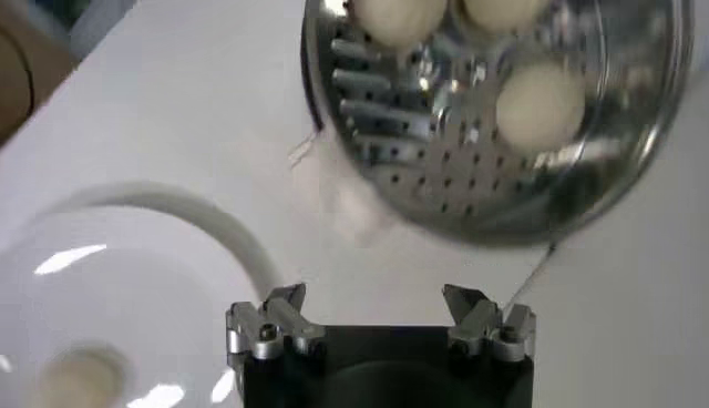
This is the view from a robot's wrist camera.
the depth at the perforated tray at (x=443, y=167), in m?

Roughly 0.333 m from the viewpoint.

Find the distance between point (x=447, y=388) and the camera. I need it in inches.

The camera is 5.0 in from point (x=447, y=388).

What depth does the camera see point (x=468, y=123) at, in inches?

13.1 in, roughly.

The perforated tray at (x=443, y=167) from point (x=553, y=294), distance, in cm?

About 32.7 cm, straight-line.

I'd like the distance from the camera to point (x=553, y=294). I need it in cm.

Looks like 53.0 cm.

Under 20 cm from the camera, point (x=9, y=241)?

No.

